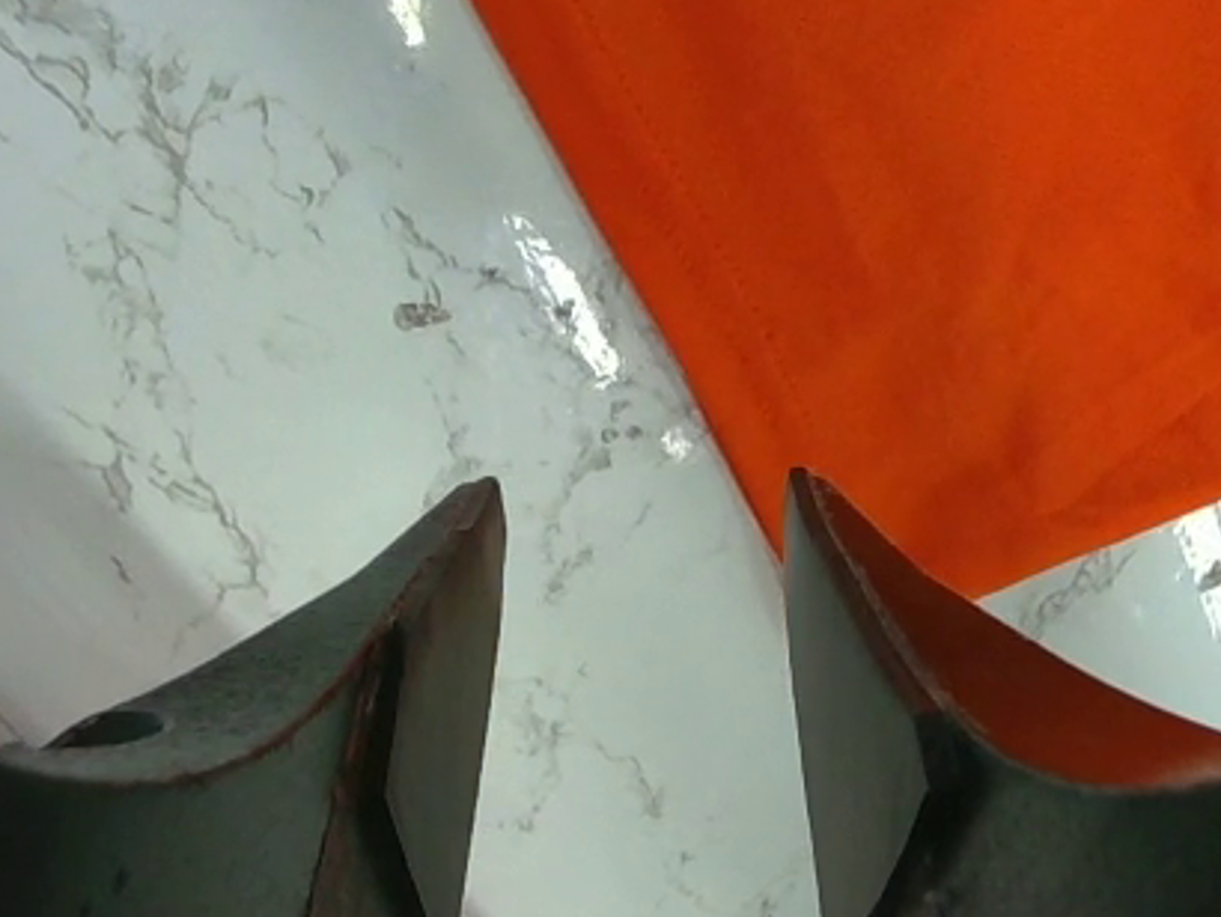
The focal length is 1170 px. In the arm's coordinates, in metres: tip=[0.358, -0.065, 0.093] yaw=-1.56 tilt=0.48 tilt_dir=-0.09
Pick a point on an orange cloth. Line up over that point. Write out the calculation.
Orange cloth: pixel (1046, 43)
Where the gripper would land: (621, 287)
Gap right in the picture ≈ 0.076 m
Gap up in the picture ≈ 0.045 m
Picture right, in the arm's axes = (cos(yaw), sin(yaw)) = (cos(-1.56), sin(-1.56)) = (0.011, -1.000)
Picture up, in the arm's axes = (-sin(yaw), cos(yaw)) = (1.000, 0.011)
Move = gap right * picture right + gap up * picture up = 0.076 * (0.011, -1.000) + 0.045 * (1.000, 0.011) = (0.046, -0.076) m
Target = tip + move = (0.358, -0.065) + (0.046, -0.076) = (0.404, -0.141) m
Distance to move = sqrt(0.046^2 + (-0.076)^2) = 0.089 m
Lined up before the move (within 0.02 m)? 0.089 >= 0.02, so no
